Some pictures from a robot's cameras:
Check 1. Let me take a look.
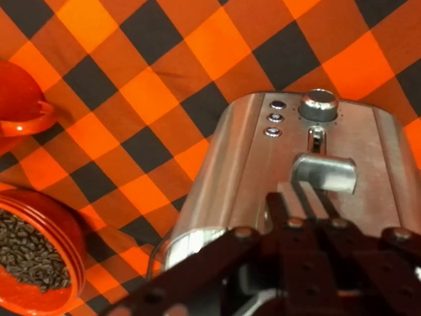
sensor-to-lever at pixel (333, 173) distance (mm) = 194
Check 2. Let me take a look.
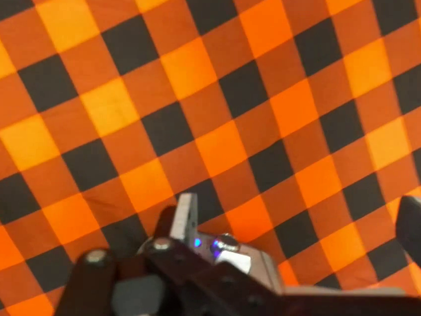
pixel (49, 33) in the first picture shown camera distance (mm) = 349
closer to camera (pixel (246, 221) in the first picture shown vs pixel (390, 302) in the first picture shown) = pixel (390, 302) in the first picture shown
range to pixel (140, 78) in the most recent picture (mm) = 355
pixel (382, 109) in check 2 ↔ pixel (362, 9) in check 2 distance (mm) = 101
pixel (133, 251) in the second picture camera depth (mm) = 390
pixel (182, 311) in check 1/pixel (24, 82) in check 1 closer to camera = pixel (182, 311) in check 1
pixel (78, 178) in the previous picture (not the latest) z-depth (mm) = 425
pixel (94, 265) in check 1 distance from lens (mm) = 499
